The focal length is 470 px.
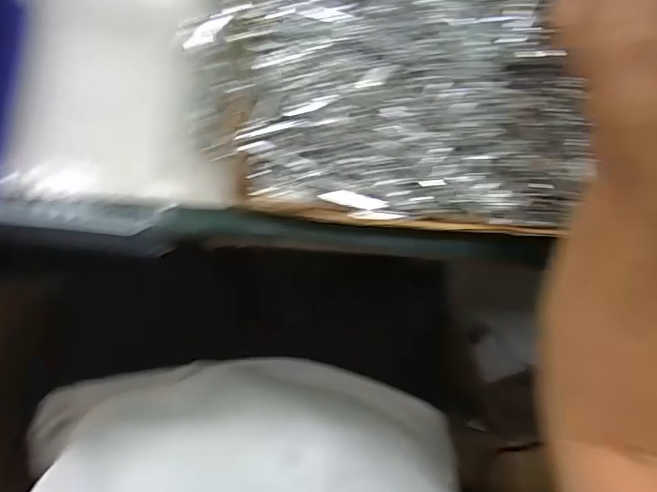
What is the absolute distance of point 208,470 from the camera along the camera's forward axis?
353mm

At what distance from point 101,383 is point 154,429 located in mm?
122

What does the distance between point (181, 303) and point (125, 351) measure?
7.5cm

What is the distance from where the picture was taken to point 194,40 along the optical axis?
1.089ft

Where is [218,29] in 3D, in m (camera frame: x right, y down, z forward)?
(-0.083, -0.162, 0.336)

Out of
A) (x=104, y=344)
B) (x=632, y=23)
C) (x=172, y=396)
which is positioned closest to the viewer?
(x=632, y=23)

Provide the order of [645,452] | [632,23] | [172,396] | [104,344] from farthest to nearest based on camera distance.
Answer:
1. [104,344]
2. [172,396]
3. [645,452]
4. [632,23]

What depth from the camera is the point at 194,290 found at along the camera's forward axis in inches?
19.76

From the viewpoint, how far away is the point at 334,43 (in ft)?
1.117

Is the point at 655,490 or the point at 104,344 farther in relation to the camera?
the point at 104,344

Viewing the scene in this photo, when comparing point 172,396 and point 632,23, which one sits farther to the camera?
point 172,396

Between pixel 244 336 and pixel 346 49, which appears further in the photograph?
pixel 244 336

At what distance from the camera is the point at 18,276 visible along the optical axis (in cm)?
49.7

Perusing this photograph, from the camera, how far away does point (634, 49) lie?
0.949 feet

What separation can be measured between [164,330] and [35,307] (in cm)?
15.5

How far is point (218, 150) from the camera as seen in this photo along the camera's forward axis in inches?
13.57

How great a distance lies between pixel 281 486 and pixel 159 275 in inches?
9.80

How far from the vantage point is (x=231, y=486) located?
344 mm

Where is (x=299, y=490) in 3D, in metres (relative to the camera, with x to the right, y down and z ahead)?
(-0.021, 0.171, 0.343)

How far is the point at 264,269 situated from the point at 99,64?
0.871 ft

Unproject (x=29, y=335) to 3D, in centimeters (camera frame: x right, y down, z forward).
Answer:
(-32.9, 9.7, 51.0)

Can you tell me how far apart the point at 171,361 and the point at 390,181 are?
0.997 feet

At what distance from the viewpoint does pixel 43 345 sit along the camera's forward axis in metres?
0.520
